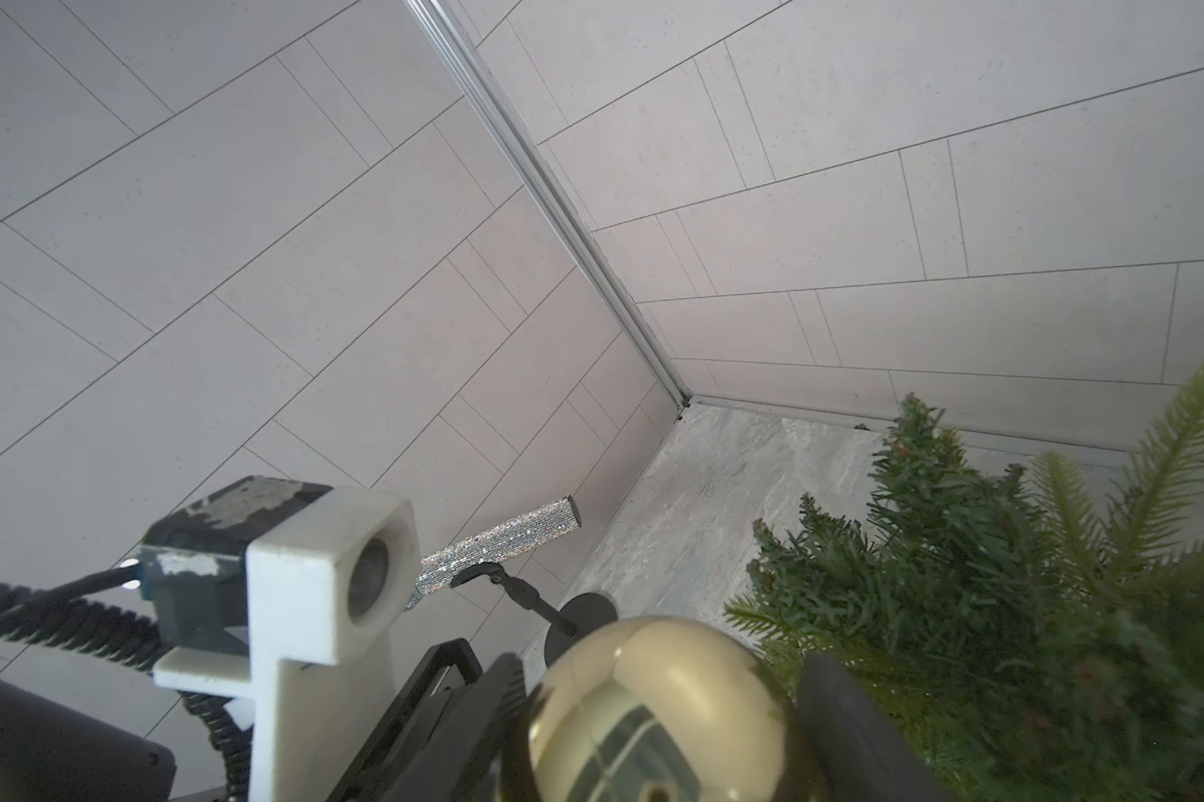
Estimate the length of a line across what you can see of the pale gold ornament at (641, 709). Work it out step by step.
Real size ≈ 4.6 cm
Edge pixels: (531, 709), (791, 709)
Size in pixels = 791 - 531 = 260 px
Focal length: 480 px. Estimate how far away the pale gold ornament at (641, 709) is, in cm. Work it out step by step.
Depth = focal length * real size / size in pixels = 480 * 4.6 / 260 = 8.5 cm
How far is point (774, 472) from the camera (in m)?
0.686
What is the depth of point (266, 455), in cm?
53.5
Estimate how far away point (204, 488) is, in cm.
50.4
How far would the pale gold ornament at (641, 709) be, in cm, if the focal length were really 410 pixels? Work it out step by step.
Depth = focal length * real size / size in pixels = 410 * 4.6 / 260 = 7.3 cm
